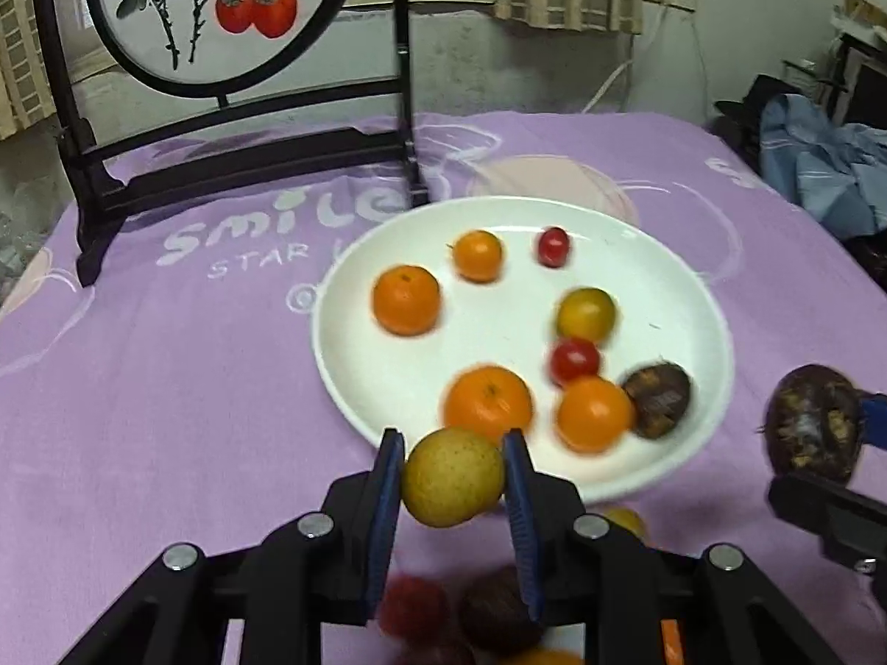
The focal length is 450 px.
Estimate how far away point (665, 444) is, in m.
0.211
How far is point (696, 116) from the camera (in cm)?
110.1
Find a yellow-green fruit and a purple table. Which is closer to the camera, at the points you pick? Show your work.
Yellow-green fruit: at (453, 475), depth ~ 10.3 cm
Purple table: at (120, 389), depth ~ 24.6 cm
Comparison: 10.3 < 24.6
Answer: yellow-green fruit
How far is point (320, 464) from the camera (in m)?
0.223
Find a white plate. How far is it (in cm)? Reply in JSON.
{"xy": [687, 271], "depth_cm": 29.1}
